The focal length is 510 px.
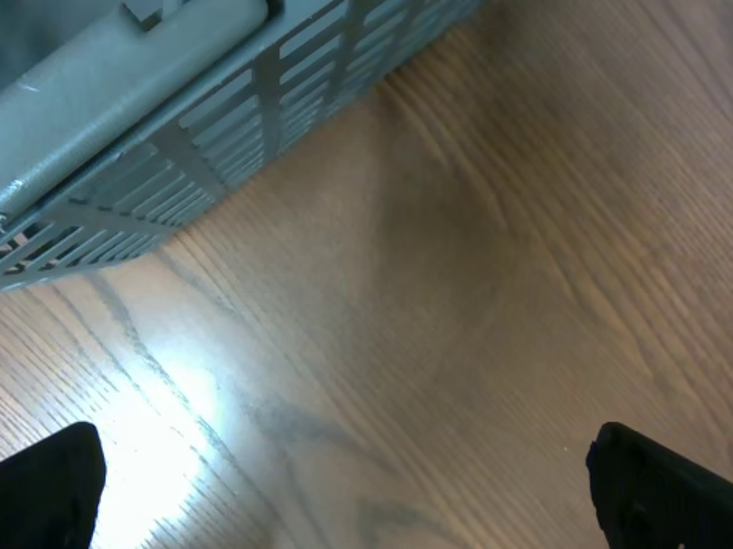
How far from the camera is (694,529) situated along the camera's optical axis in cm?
6.6

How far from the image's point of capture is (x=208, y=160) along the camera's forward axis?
0.666 ft

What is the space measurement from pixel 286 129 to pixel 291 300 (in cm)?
13.8

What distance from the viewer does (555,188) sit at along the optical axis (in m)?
0.387

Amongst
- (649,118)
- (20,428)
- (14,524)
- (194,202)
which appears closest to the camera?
(14,524)

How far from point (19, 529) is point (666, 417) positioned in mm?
433

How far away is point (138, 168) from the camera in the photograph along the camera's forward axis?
150 mm

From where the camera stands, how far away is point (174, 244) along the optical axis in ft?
1.148

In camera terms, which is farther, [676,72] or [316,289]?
[676,72]

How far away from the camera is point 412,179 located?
0.373 meters

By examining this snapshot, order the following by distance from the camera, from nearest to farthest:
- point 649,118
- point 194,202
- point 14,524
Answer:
point 14,524 → point 194,202 → point 649,118

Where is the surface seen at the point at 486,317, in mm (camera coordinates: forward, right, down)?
(378, 88, 32)

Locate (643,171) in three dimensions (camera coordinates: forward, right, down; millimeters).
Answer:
(396, 212, -79)

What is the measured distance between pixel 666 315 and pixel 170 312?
372 mm

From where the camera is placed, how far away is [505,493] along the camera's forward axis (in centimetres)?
37.7

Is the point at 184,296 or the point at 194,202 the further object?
the point at 184,296

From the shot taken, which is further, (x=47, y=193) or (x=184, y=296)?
(x=184, y=296)

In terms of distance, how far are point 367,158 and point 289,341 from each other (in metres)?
0.144

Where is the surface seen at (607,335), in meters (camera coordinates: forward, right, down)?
(0.390, 0.182, 0.046)

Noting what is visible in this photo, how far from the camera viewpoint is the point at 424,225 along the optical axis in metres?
0.373

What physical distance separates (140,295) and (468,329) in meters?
0.237

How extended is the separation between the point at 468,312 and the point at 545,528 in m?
0.172

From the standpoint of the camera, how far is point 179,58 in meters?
0.082
